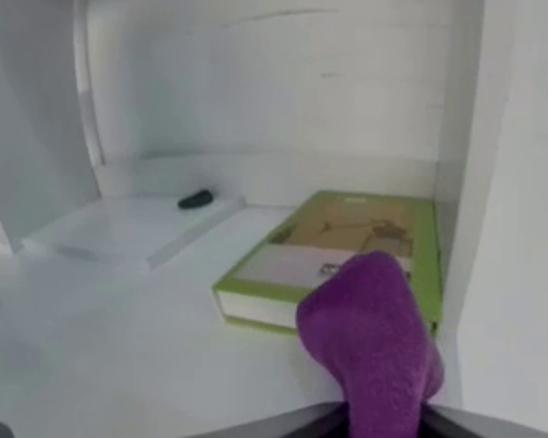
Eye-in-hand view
### Which is nearer to the camera, would you say: pixel (x=204, y=420) or the green book @ (x=334, y=255)?
Pixel (x=204, y=420) is in front.

### is the purple cloth @ (x=376, y=418) nearer to camera compared to pixel (x=189, y=151)
Answer yes or no.
yes

### distance camera pixel (x=503, y=176)
Use inches.
11.5 inches.

### please estimate depth for pixel (x=515, y=240)
Use inches.
It's 12.0 inches away.

### Out of pixel (x=444, y=339) and pixel (x=241, y=79), which is closer in?
Pixel (x=444, y=339) is in front.

### Say the depth of pixel (x=394, y=240). Use inches.
9.0 inches from the camera.

### I need the actual distance from the green book @ (x=334, y=255) to the purple cloth @ (x=376, y=418), not the on-screen one. Use inches.
That's roughly 6.0 inches.

